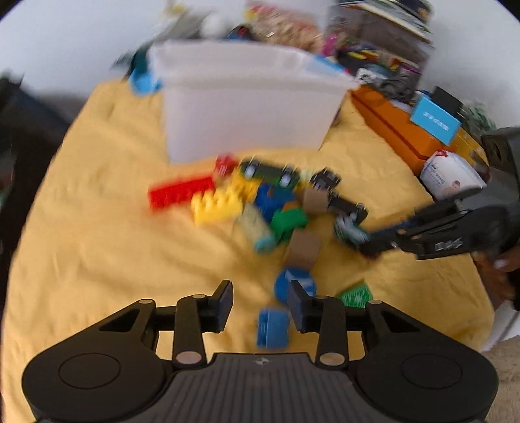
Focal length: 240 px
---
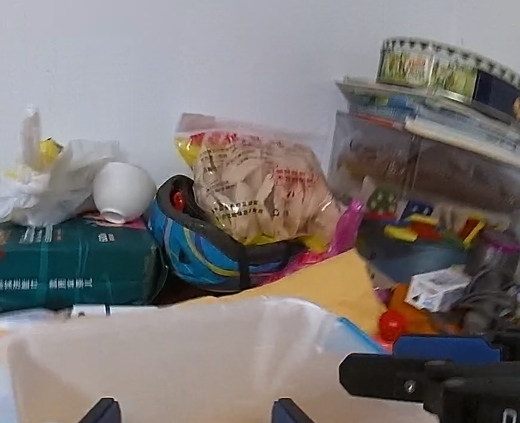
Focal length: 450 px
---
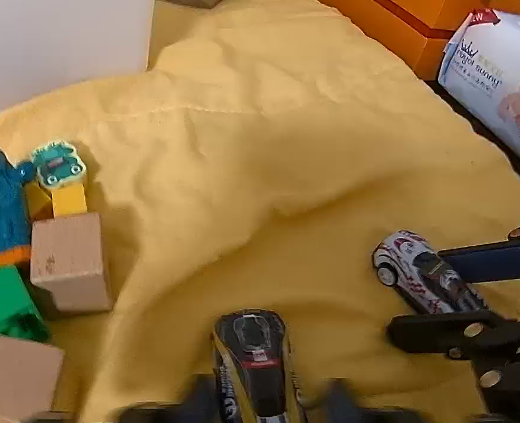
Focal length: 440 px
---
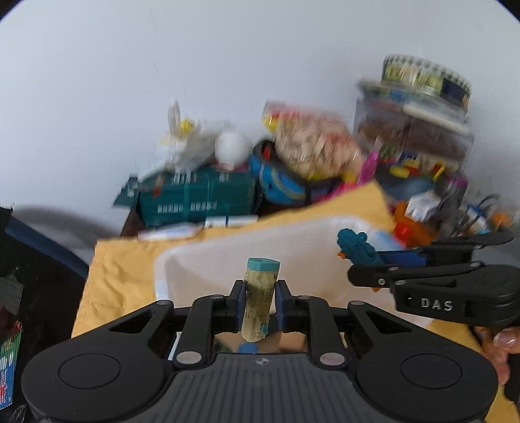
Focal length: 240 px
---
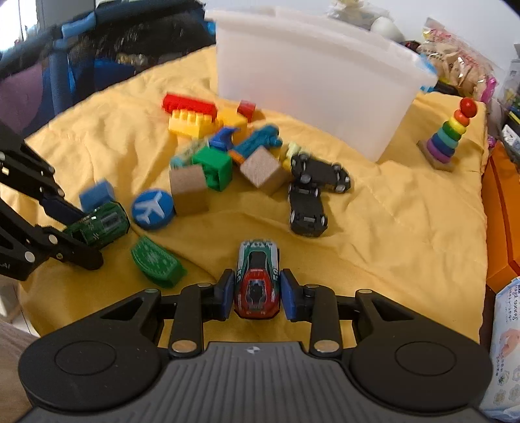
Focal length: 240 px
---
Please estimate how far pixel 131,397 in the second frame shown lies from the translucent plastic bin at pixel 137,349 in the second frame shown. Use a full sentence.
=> The distance of pixel 131,397 in the second frame shown from the translucent plastic bin at pixel 137,349 in the second frame shown is about 4.3 cm.
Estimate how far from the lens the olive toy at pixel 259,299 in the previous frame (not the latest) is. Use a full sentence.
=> From where the picture was taken, the olive toy at pixel 259,299 in the previous frame (not the latest) is about 13.6 cm away.
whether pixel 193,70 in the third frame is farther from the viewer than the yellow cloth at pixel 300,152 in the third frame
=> yes
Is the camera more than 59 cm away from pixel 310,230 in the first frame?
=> no
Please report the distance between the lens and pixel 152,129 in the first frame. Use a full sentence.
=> Measured from the camera, pixel 152,129 in the first frame is 31.8 cm away.
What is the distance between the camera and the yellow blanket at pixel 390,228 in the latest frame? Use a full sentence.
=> The yellow blanket at pixel 390,228 in the latest frame is at a depth of 20.6 cm.
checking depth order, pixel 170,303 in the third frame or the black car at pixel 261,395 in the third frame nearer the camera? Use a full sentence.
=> When pixel 170,303 in the third frame and the black car at pixel 261,395 in the third frame are compared by distance to the camera, the closer is the black car at pixel 261,395 in the third frame.
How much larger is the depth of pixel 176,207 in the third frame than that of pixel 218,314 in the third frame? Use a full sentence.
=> The depth of pixel 176,207 in the third frame exceeds that of pixel 218,314 in the third frame by 3.5 cm.
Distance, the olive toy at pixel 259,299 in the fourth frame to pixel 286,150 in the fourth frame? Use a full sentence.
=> The olive toy at pixel 259,299 in the fourth frame and pixel 286,150 in the fourth frame are 45.2 cm apart.
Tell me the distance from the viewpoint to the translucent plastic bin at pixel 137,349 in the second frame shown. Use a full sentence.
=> The depth of the translucent plastic bin at pixel 137,349 in the second frame shown is 30.0 cm.
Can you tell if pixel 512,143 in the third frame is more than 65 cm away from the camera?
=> no
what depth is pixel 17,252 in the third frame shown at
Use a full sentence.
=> From where the picture was taken, pixel 17,252 in the third frame shown is about 14.8 cm away.
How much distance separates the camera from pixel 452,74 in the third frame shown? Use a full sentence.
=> In camera coordinates, pixel 452,74 in the third frame shown has a depth of 33.9 cm.
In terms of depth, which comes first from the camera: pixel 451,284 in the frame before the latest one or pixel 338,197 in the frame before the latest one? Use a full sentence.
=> Comparing pixel 451,284 in the frame before the latest one and pixel 338,197 in the frame before the latest one, the smaller distance from the camera belongs to pixel 451,284 in the frame before the latest one.
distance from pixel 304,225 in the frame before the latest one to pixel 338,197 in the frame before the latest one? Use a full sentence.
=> Pixel 304,225 in the frame before the latest one and pixel 338,197 in the frame before the latest one sit about 26.1 cm from each other.
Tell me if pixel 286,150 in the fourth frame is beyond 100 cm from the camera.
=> no
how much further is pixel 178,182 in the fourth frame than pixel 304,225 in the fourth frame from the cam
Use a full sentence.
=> The depth of pixel 178,182 in the fourth frame minus the depth of pixel 304,225 in the fourth frame comes out to 20.3 cm.
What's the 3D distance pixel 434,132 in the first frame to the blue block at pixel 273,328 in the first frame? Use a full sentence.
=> The actual distance between pixel 434,132 in the first frame and the blue block at pixel 273,328 in the first frame is close to 44.8 cm.
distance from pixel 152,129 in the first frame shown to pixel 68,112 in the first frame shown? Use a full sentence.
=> Pixel 68,112 in the first frame shown lies at a distance from pixel 152,129 in the first frame shown of about 68.2 cm.
